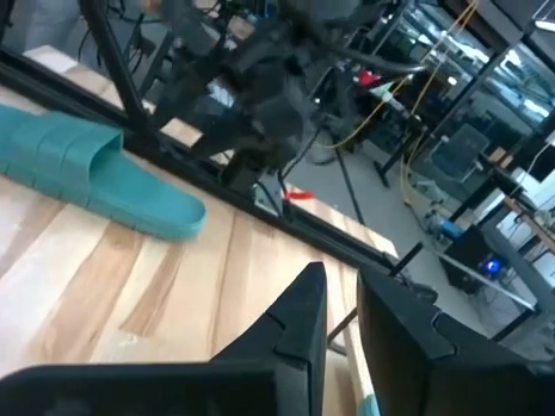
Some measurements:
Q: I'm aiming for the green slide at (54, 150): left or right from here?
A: left
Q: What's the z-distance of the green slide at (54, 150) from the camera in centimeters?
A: 38.9
